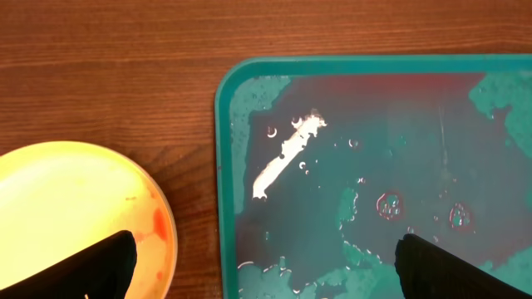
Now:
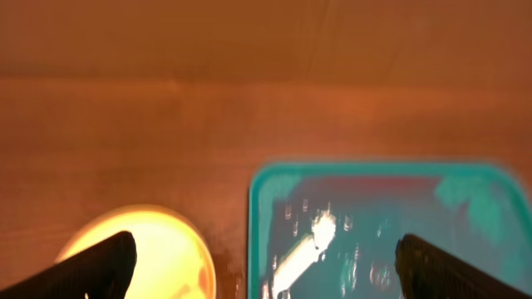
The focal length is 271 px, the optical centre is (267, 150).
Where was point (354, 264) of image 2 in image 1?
[356, 194]
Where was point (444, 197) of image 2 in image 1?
[479, 102]
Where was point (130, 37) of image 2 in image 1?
out of view
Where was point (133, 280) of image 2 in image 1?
[66, 228]
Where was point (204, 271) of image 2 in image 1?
[159, 213]
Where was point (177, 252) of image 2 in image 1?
[120, 191]
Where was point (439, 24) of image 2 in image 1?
out of view
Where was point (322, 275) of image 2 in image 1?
[315, 207]
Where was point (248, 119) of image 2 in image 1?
out of view
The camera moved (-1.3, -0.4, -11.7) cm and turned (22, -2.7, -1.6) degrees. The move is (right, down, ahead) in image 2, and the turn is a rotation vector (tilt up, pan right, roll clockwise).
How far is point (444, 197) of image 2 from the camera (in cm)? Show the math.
Match in image 1: (479, 102)
Lens distortion: small
With the camera's turn undone = (479, 102) rotated by (-22, 2.7, 1.6) degrees = (503, 214)
Disparity in x = 503 − 444 = 59 px
Pixels from centre = 503 − 267 = 236 px
Depth = (focal length × move right − pixels from centre × move ahead) / disparity = (271 × (-1.3) − 236 × (-11.7)) / 59 = (-352.3 − (-2761.2)) / 59 = 2408.9 / 59 = 40.8 cm
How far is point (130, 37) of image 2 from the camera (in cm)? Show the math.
Match in image 1: out of view, so can't triangulate
Depth by eye ≈ 40.6 cm
